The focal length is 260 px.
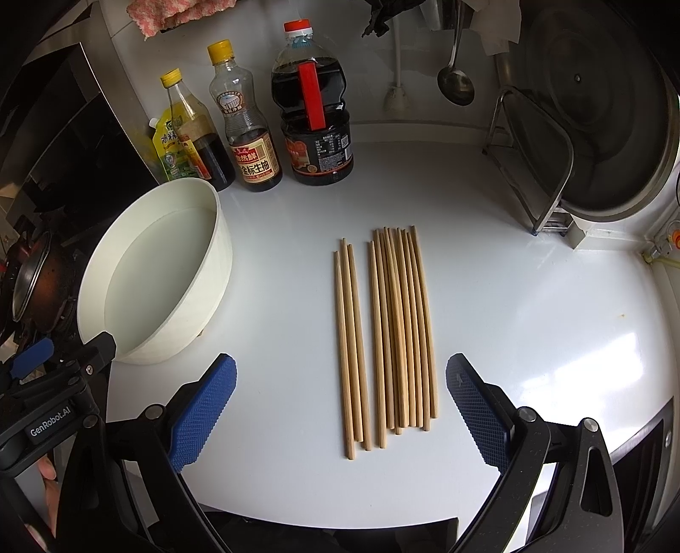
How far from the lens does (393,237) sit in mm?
331

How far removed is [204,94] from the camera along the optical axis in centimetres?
32.7

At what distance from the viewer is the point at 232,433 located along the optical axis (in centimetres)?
23.5

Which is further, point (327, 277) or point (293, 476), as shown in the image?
point (327, 277)

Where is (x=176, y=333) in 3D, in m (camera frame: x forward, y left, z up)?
(0.237, 0.176, -0.046)

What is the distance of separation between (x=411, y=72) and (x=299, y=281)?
39.3 cm

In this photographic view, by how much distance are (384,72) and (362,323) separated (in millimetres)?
406

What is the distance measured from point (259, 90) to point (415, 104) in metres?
0.28

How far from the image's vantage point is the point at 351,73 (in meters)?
0.33

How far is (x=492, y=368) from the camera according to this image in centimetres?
24.2

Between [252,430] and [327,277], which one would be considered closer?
[252,430]

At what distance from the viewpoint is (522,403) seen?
0.716 ft

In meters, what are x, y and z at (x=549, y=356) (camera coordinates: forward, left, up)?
(0.236, -0.253, -0.081)

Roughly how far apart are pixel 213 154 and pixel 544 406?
0.59 m

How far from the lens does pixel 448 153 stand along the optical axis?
0.41m

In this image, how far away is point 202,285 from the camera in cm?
24.4

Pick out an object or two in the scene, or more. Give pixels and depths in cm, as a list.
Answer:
- white tabletop [510,298]: 27.6 cm
- chopsticks [383,340]: 26.8 cm

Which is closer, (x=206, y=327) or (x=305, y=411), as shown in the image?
(x=305, y=411)
